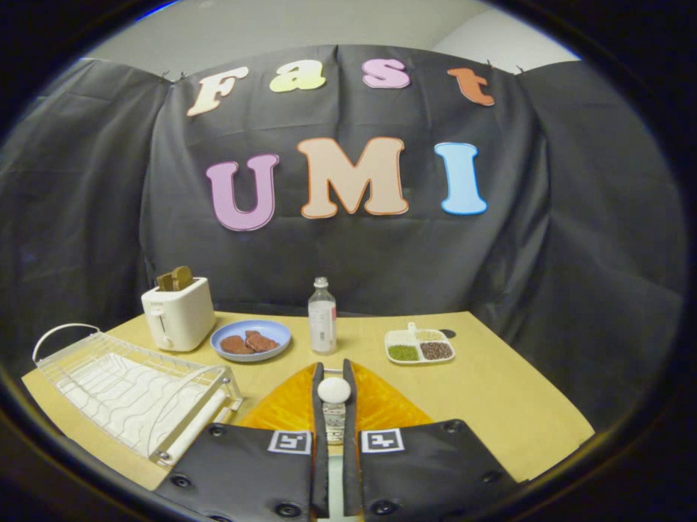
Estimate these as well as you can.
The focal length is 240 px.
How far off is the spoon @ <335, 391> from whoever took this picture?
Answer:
~3.7 in
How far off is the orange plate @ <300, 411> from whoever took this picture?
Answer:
~3.2 in
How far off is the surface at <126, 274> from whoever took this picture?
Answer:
~29.6 in
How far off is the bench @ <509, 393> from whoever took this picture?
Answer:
~12.4 in
